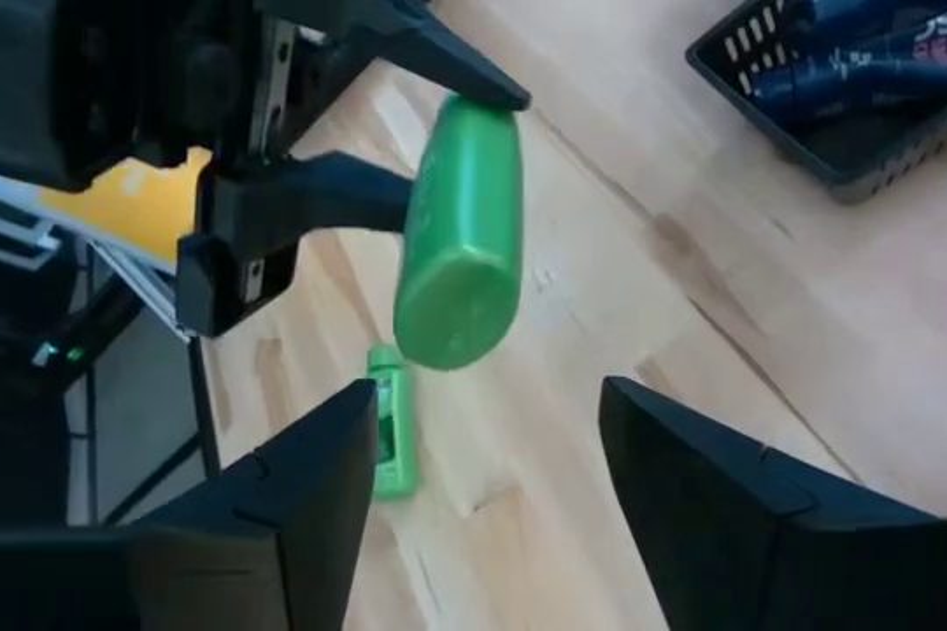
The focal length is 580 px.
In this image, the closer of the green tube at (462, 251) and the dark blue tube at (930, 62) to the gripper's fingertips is the green tube.
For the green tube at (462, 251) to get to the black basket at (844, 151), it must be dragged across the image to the right.
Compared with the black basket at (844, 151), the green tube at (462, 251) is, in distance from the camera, closer.
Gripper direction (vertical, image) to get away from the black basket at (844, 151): down.
